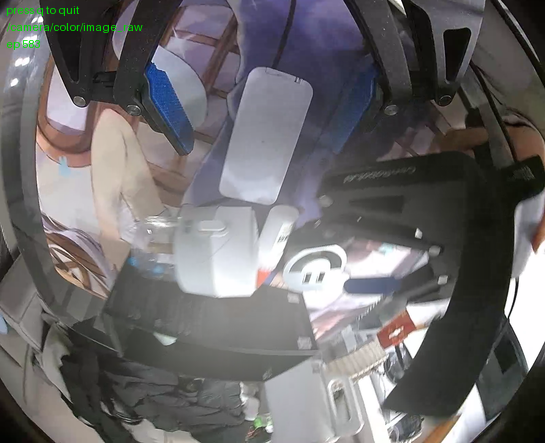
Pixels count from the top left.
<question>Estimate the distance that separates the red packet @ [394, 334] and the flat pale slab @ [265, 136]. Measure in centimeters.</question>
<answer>142.7 cm</answer>
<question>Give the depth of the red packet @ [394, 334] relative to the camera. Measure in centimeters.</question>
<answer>93.1 cm</answer>
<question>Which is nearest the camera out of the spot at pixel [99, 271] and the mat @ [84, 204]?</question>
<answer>The mat @ [84, 204]</answer>
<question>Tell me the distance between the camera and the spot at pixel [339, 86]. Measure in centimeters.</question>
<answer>11.1 cm</answer>
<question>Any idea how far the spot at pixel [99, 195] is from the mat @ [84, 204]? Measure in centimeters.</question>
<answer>2.3 cm</answer>
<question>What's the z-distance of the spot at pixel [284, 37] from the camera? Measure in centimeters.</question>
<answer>9.3 cm</answer>
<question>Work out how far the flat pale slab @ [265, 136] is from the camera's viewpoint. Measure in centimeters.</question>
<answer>11.8 cm</answer>
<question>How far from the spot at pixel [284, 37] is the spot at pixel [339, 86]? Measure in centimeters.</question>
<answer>4.6 cm</answer>
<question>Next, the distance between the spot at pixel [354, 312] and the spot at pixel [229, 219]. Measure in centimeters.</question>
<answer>25.0 cm</answer>
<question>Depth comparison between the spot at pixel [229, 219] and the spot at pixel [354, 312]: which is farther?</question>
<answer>The spot at pixel [354, 312]</answer>
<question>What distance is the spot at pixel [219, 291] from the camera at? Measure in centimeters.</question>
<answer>10.7 cm</answer>
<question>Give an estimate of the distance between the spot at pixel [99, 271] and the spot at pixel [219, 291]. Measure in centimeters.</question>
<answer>16.9 cm</answer>
